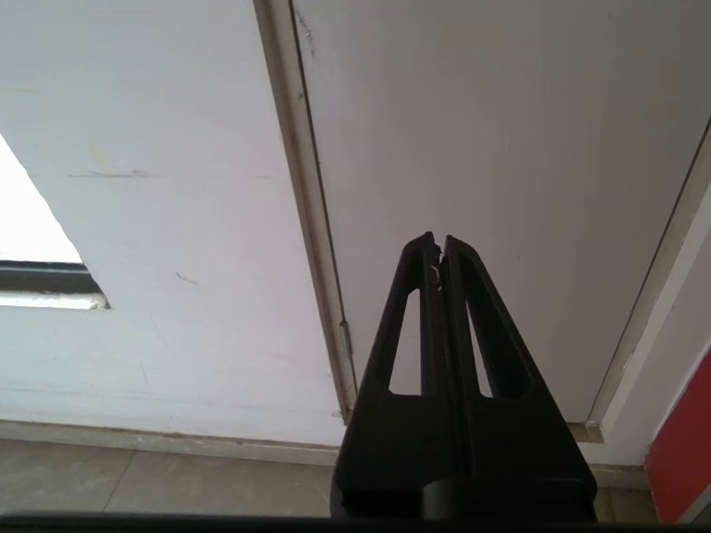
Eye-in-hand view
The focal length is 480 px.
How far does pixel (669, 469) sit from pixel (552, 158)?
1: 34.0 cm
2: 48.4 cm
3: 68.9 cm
3
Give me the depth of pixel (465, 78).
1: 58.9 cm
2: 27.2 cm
1
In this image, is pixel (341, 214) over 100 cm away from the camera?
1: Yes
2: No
2
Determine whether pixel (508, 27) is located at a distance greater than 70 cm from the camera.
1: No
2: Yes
1
